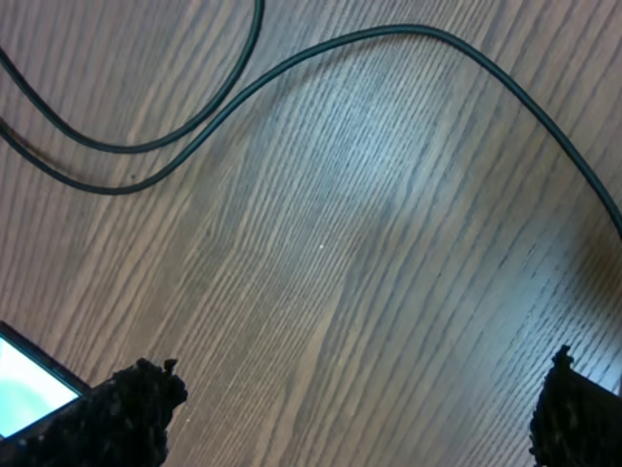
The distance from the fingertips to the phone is 330 mm.
